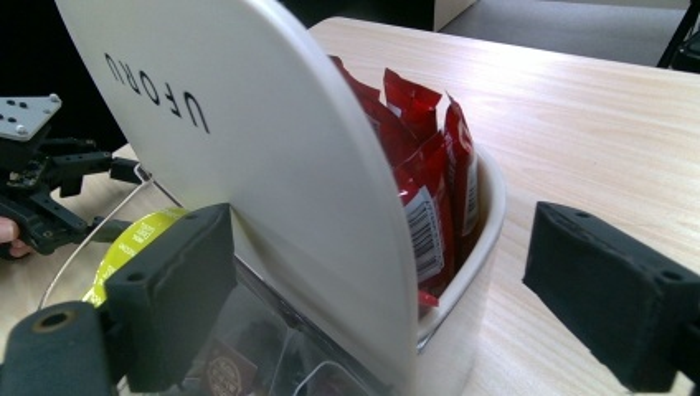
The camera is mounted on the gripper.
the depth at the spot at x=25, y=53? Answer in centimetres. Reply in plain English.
The estimated depth of the spot at x=25, y=53 from the camera is 66.3 cm.
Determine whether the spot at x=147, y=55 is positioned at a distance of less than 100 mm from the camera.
yes
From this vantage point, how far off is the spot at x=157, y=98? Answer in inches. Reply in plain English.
In this image, the depth of the spot at x=157, y=98 is roughly 3.8 in.
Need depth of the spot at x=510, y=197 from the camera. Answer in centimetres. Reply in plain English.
In this image, the depth of the spot at x=510, y=197 is roughly 27.1 cm.
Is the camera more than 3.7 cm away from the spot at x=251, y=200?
yes
